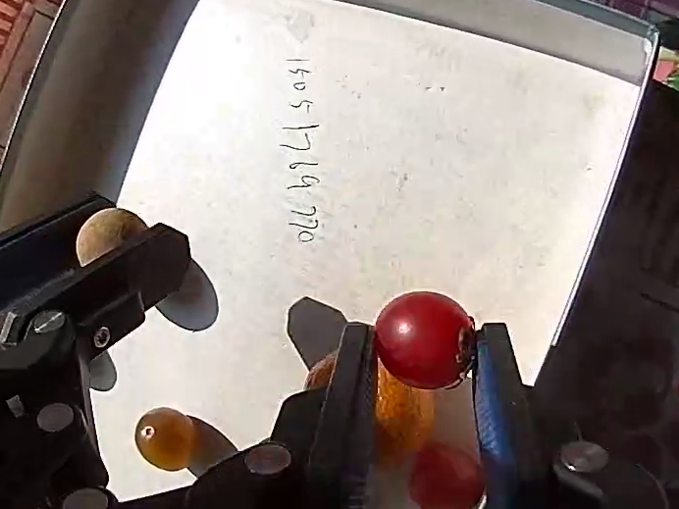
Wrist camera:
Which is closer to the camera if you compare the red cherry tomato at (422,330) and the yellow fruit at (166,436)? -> the red cherry tomato
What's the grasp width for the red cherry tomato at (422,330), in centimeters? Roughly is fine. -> approximately 2 centimetres
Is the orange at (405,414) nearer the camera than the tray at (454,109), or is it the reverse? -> the orange
